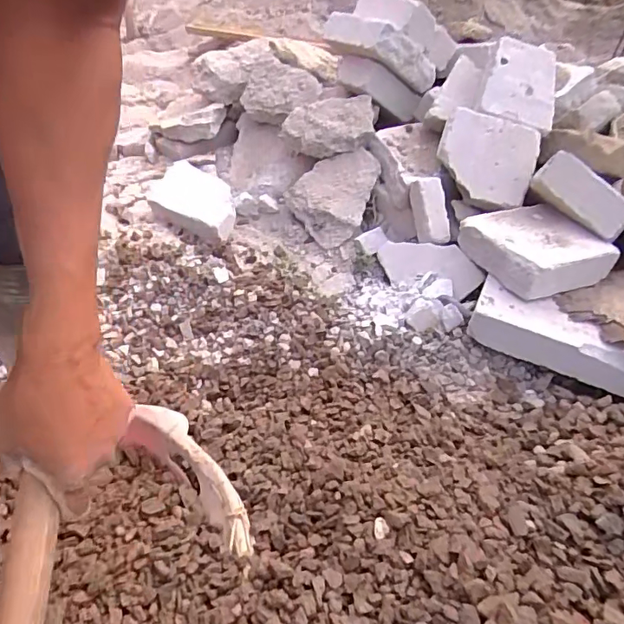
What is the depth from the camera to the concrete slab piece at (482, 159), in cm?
106.6
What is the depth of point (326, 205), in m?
1.089
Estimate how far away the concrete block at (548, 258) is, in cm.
98.4
